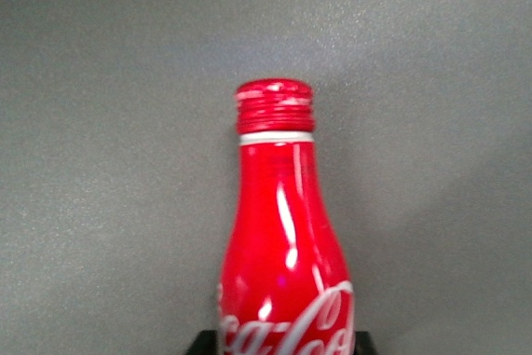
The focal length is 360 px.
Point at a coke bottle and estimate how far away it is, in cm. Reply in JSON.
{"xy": [285, 291], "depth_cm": 11.6}
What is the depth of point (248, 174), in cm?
12.3
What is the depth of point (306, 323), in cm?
11.7
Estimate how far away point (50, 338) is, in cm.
16.1
